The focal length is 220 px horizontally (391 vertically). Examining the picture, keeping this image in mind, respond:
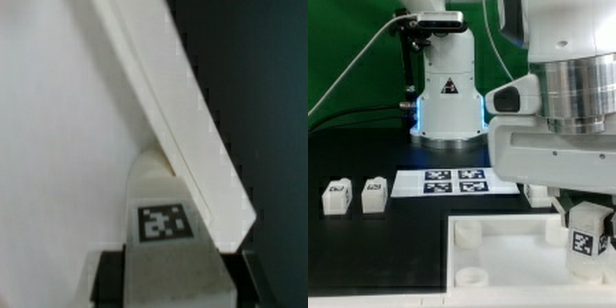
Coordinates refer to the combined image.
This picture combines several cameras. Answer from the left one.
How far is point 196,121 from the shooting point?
11.9 centimetres

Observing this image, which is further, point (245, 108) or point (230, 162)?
point (245, 108)

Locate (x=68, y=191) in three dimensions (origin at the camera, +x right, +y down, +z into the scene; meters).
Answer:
(-0.057, 0.015, 0.141)

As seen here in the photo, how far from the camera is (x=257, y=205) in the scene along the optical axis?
6.47 inches

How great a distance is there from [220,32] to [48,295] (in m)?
0.153

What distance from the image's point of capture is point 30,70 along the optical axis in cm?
12.9

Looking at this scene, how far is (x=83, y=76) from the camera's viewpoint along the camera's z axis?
0.435ft

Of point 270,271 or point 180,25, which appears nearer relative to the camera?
point 180,25

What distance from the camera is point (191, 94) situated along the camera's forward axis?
116 millimetres

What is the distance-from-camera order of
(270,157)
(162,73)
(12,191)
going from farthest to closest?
(270,157) → (12,191) → (162,73)

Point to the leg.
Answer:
[166, 206]

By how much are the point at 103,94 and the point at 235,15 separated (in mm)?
90

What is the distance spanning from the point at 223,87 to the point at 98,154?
88 mm

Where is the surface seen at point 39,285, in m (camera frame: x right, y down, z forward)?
(-0.079, 0.051, 0.147)

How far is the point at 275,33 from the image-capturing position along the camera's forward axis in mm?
149

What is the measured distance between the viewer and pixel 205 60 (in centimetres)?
14.5

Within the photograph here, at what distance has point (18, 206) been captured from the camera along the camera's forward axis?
139 mm

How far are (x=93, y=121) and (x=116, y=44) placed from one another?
40 millimetres
